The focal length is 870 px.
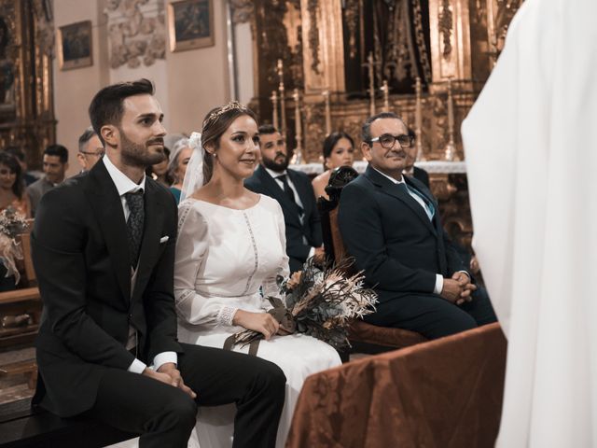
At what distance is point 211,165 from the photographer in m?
4.00

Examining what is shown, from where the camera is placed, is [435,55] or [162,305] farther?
[435,55]

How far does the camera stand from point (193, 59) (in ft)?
42.2

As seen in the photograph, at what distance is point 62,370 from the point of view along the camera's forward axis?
3.05 metres

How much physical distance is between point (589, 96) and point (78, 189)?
2.04 meters

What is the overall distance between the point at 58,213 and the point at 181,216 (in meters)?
0.79

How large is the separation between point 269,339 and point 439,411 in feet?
5.31

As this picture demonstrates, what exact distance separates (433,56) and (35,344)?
7.73 metres

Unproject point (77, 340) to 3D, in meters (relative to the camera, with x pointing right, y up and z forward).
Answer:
(-0.76, -0.40, 3.01)

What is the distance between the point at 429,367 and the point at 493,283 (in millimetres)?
372

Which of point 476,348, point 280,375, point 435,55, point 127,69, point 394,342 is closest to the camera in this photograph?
point 476,348

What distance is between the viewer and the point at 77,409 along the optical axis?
2.98m

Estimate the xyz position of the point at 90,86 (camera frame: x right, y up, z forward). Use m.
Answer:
(-3.48, 2.30, 14.59)

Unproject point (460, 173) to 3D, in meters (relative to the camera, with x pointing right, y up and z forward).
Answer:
(1.79, 0.56, 9.63)

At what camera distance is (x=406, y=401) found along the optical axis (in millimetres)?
1932

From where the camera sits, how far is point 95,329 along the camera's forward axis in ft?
9.89

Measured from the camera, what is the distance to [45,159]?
899 cm

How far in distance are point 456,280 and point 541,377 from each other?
3006 mm

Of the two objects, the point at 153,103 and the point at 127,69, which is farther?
the point at 127,69

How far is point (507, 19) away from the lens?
32.5 feet

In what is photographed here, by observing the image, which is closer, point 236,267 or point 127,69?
point 236,267

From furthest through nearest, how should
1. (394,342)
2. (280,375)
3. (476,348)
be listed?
1. (394,342)
2. (280,375)
3. (476,348)

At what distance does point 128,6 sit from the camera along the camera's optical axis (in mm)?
14008
